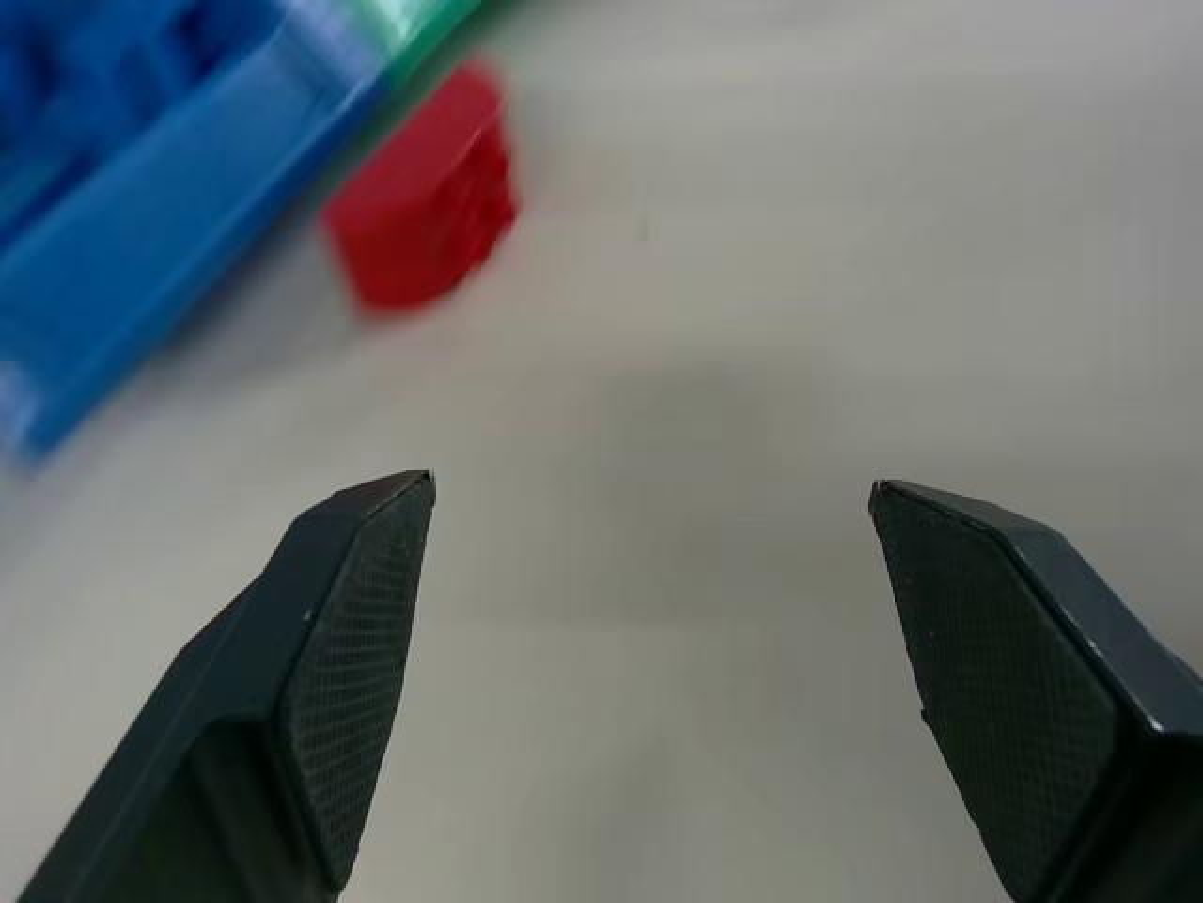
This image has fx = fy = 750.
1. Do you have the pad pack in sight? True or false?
false
2. Can you see the block? True or false?
true
